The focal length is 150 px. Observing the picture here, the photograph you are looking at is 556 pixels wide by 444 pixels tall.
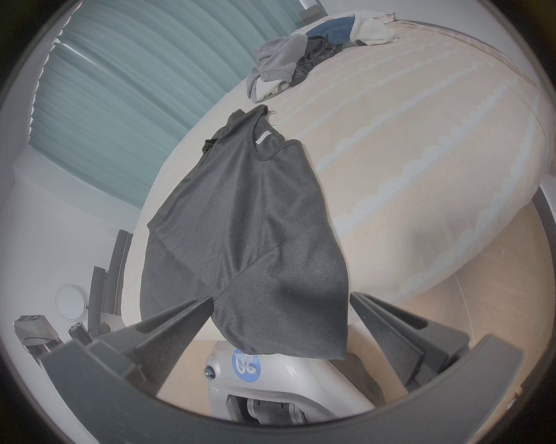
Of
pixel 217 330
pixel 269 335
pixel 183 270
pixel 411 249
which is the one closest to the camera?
pixel 411 249

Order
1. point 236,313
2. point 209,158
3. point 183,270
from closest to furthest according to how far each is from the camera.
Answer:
point 236,313, point 183,270, point 209,158

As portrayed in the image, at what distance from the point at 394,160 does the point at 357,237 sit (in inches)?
3.38

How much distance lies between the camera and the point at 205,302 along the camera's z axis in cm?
8.2

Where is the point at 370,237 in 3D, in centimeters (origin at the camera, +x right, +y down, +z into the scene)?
(7.5, 1.2, 10.9)

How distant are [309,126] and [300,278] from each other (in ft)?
0.697

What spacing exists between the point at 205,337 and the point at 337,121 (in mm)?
380

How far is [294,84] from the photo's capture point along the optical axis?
29.5cm

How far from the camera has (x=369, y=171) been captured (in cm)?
12.7

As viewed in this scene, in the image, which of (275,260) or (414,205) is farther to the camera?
(275,260)

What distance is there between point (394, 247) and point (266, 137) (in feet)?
0.826

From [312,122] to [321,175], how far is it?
0.364 feet

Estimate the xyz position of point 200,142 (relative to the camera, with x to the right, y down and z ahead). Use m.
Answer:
(-0.347, -0.359, 0.581)

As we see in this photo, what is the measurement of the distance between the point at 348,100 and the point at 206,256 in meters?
0.326

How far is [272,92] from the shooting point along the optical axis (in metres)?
0.320

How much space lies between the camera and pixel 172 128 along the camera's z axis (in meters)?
1.258

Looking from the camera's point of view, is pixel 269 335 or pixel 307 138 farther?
pixel 307 138

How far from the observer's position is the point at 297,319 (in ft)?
0.368

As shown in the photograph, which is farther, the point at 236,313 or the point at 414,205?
the point at 236,313

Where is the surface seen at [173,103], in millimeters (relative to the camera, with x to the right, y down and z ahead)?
(-1035, -1188, 1055)

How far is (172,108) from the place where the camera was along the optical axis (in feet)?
3.583

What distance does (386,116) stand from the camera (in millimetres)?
134

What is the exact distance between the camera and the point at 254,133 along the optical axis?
0.267 metres
